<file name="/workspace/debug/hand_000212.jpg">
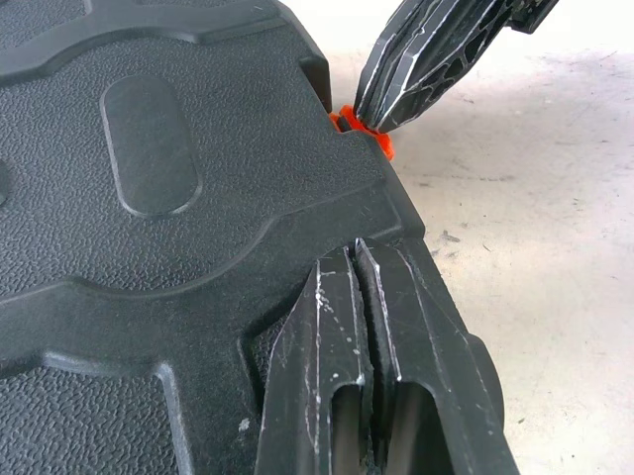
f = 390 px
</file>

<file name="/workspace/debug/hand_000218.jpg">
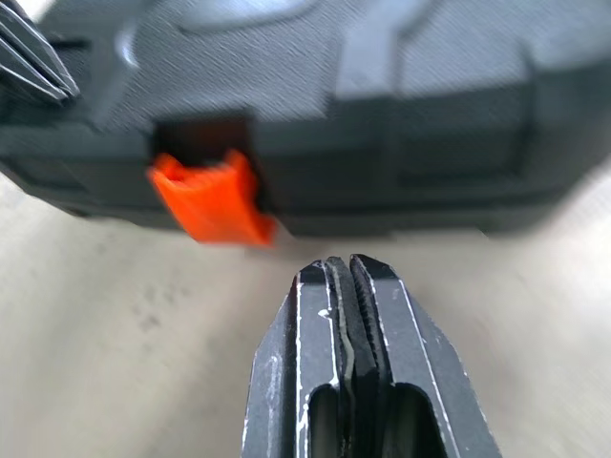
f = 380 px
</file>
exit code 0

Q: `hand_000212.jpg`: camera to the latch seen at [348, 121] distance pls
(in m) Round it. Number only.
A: 0.15
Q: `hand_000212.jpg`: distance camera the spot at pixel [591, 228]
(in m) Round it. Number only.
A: 0.17
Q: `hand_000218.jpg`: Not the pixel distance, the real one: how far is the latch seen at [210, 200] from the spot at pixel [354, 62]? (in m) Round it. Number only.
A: 0.06
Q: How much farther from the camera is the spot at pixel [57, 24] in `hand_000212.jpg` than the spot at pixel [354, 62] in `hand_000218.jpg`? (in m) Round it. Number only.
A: 0.05
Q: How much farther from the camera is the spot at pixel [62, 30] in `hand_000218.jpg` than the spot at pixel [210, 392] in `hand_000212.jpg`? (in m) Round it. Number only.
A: 0.08
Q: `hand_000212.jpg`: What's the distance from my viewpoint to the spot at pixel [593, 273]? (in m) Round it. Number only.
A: 0.16
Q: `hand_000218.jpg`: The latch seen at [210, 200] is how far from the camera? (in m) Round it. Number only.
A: 0.11
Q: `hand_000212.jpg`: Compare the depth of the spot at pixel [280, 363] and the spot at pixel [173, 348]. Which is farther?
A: spot at pixel [173, 348]
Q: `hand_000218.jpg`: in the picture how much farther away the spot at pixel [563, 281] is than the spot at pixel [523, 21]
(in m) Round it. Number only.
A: 0.03
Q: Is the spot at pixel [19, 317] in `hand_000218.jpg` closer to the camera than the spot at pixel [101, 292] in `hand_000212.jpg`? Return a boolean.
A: False
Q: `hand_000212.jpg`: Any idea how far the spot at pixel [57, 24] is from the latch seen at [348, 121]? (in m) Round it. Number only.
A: 0.12
